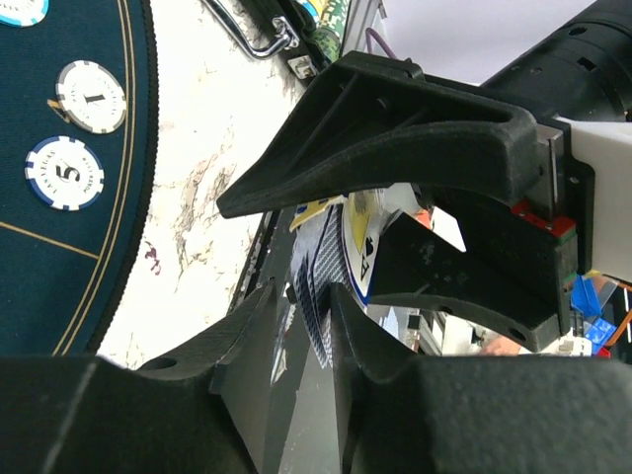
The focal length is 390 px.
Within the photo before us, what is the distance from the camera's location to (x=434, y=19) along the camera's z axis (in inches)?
25.22

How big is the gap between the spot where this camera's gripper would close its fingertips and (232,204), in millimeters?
46

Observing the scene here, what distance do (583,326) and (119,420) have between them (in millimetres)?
2457

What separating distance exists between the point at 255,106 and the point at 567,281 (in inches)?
12.24

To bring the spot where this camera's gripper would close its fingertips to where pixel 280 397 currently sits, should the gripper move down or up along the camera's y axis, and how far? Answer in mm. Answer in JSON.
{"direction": "down", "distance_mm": 144}

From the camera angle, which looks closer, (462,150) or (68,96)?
(462,150)

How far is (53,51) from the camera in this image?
20.5cm

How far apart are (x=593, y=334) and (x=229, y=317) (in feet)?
7.826

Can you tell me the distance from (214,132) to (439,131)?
0.256 meters

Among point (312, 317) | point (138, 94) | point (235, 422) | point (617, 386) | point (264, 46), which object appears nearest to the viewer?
point (617, 386)

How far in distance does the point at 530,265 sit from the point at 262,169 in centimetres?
11.1

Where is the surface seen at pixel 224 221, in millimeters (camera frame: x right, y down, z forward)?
(-81, -17, 331)

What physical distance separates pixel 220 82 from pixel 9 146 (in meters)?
0.177

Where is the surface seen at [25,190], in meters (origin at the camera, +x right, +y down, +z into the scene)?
(-0.149, -0.026, 0.194)

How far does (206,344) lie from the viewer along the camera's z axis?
86 mm

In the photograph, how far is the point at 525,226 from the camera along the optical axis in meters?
0.127

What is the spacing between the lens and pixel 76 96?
21.3cm

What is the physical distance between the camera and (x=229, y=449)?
0.071 m

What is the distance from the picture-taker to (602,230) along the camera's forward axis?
4.66 inches

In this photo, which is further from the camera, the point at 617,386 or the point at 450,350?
the point at 450,350

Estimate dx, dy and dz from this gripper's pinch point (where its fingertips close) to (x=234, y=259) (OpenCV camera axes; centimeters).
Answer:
(-6.8, -0.3, 19.4)

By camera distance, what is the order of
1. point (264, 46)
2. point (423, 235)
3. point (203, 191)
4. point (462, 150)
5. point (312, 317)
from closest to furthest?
point (462, 150)
point (312, 317)
point (423, 235)
point (203, 191)
point (264, 46)

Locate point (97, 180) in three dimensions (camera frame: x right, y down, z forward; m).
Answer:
(-0.130, -0.036, 0.224)

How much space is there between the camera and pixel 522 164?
0.093 meters

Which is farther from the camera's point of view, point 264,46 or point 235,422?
point 264,46

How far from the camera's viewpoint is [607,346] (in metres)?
2.108

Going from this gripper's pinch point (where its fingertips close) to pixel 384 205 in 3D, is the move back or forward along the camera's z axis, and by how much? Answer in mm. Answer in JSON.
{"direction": "forward", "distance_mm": 58}
